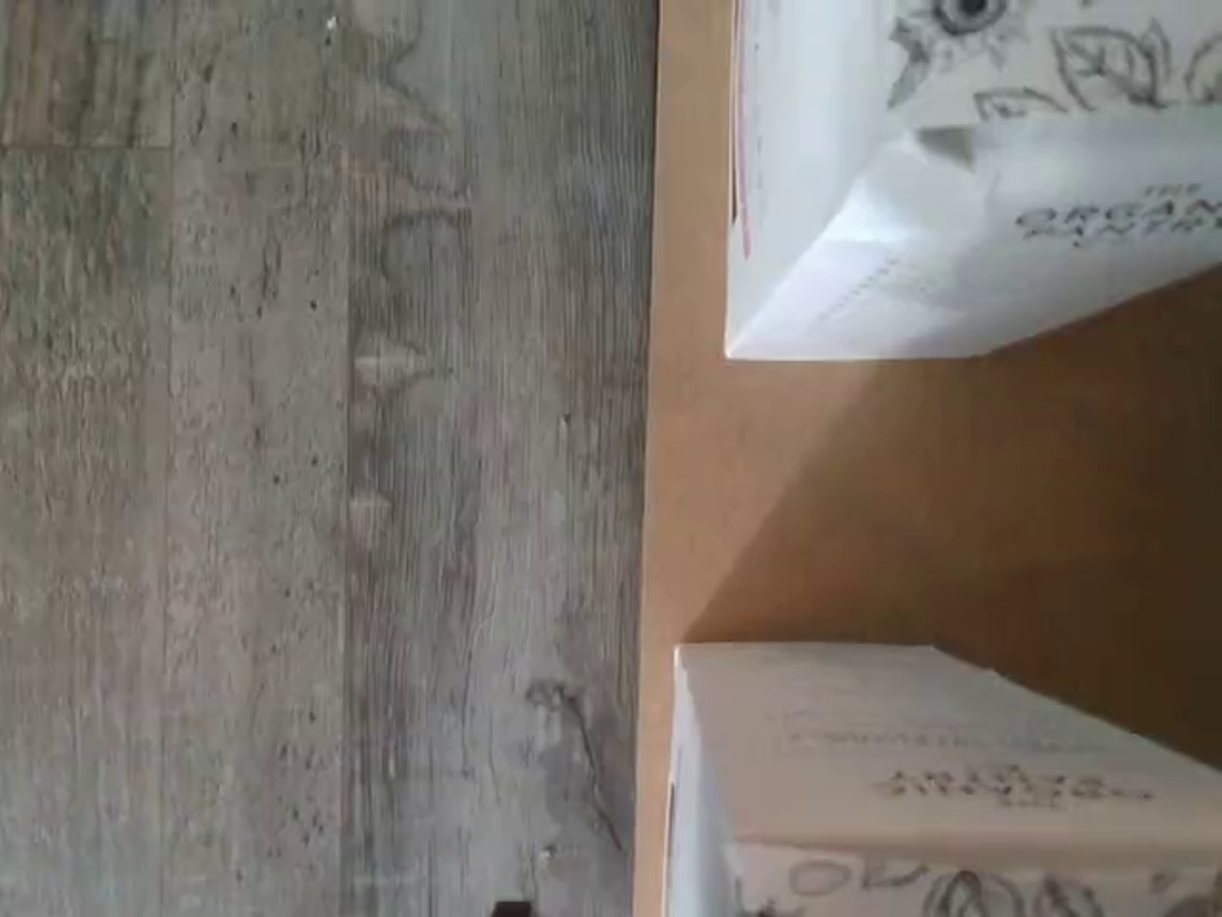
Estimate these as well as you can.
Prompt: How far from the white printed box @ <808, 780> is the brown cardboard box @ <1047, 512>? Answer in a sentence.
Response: I'd say 6.9 in.

